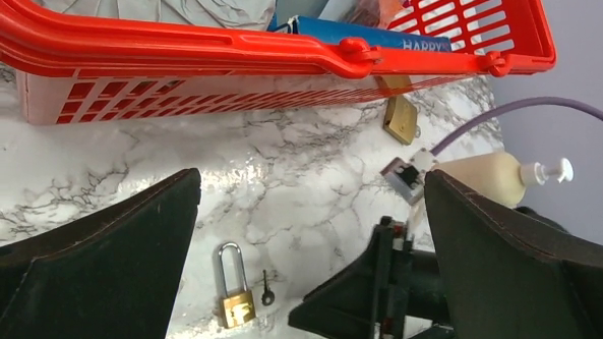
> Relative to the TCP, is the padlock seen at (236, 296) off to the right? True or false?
false
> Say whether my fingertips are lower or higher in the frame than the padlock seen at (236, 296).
higher
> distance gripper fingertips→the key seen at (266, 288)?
289 mm
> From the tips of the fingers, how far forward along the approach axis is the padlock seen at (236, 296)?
33 mm
